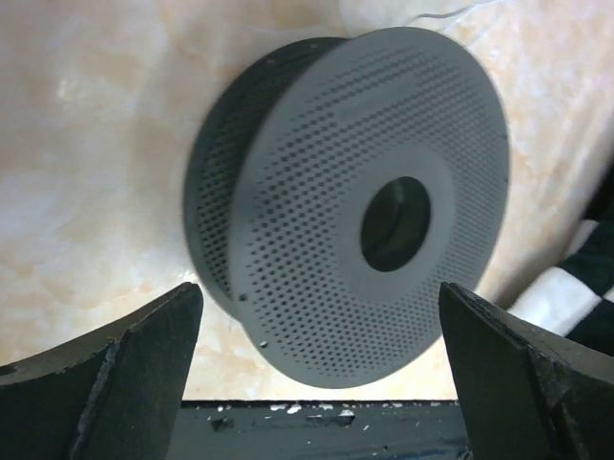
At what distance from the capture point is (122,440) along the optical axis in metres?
0.09

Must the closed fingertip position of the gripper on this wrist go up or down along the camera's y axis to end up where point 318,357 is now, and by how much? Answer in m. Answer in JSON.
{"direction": "down", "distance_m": 0.047}

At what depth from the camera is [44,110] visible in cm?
17.9

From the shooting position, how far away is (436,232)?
0.24 m

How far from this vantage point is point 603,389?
59mm

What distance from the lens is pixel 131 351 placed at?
9.2 cm

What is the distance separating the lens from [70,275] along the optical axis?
0.20 meters

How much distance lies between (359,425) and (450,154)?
25.7 centimetres

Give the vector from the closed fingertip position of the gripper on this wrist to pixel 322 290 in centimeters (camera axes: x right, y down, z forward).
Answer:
(0.3, 1.1, 5.5)

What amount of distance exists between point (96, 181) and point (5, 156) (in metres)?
0.04

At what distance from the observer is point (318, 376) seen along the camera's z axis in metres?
0.22

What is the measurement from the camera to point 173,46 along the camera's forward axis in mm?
197

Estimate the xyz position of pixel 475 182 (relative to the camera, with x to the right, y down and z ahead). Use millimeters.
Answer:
(101, -28, 244)

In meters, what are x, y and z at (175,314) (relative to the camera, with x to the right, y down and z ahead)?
(-0.037, 0.024, 0.118)

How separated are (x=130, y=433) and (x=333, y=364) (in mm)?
145

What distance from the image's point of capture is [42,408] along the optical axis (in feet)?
0.21

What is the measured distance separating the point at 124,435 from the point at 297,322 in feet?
0.38

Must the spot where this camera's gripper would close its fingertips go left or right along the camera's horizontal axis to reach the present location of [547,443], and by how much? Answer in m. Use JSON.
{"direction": "right", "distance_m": 0.040}

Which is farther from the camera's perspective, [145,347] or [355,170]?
[355,170]

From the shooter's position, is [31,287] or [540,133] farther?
[540,133]

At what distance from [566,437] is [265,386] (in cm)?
25.1

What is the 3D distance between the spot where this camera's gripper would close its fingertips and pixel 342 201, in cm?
5.7

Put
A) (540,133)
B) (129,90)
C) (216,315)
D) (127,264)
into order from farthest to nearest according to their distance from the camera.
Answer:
(540,133)
(216,315)
(127,264)
(129,90)

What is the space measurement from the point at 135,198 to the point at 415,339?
18.3 cm

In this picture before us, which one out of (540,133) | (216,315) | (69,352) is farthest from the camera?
(540,133)

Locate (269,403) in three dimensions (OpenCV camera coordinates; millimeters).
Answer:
(-27, 126, 301)

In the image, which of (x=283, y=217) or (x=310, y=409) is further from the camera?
(x=310, y=409)
